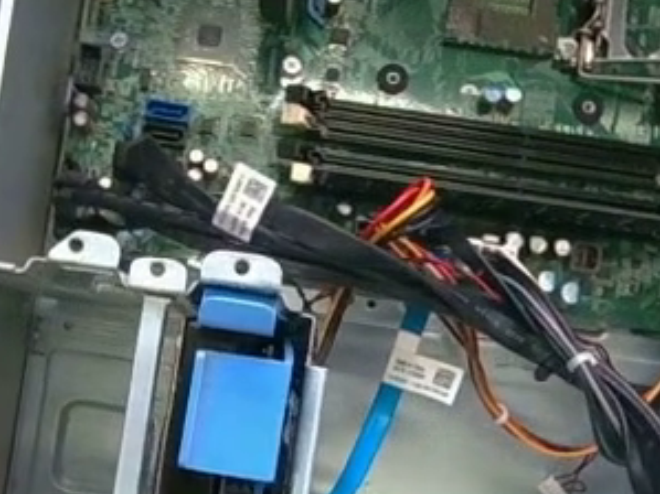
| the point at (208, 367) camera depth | 18.6 centimeters |
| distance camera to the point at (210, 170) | 32.3 centimeters |
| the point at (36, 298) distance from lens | 32.7 centimeters |
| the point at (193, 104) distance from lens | 33.5 centimeters |
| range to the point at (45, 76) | 29.5 centimeters |
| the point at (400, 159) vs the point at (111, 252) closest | The point at (111, 252) |
